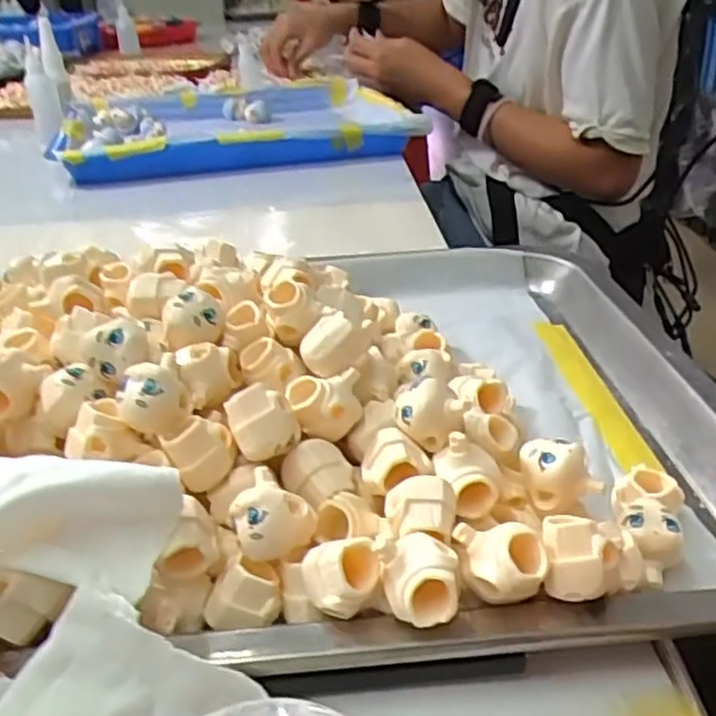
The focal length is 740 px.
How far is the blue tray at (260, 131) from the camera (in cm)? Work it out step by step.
Edge pixels: (45, 153), (422, 114)
Real size ~ 37.4 cm
Size in the image = sqrt((422 - 45)**2 + (153 - 114)**2) = 379 px
Distance from the camera = focal length * real size / size in the image = 740 * 37.4 / 379 = 73.0 cm
